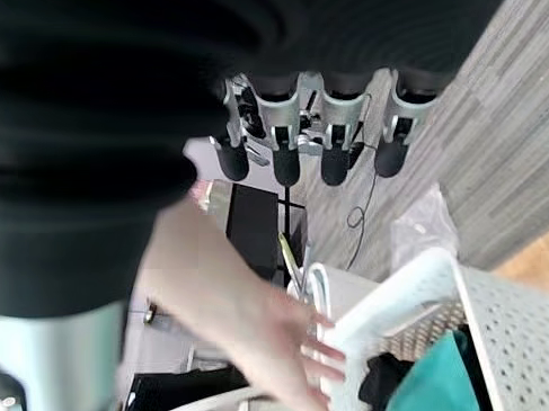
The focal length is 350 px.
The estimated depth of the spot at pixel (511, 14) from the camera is 119.0 centimeters.
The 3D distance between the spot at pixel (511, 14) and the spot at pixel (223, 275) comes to 143.2 centimeters.
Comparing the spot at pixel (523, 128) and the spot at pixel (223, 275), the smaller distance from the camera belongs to the spot at pixel (223, 275).
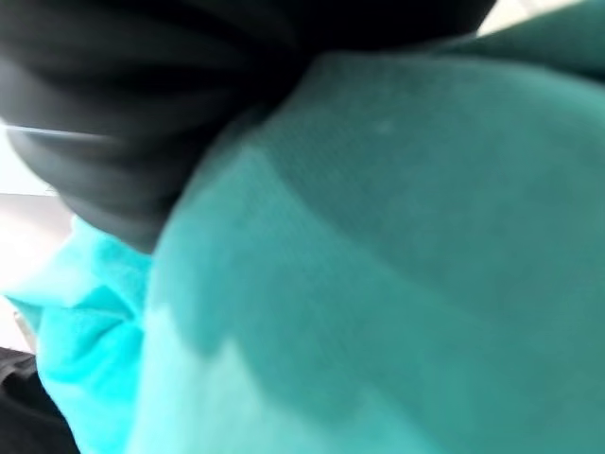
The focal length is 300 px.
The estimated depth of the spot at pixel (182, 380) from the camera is 6.7 centimeters.
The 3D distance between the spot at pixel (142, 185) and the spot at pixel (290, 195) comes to 3.9 centimeters.
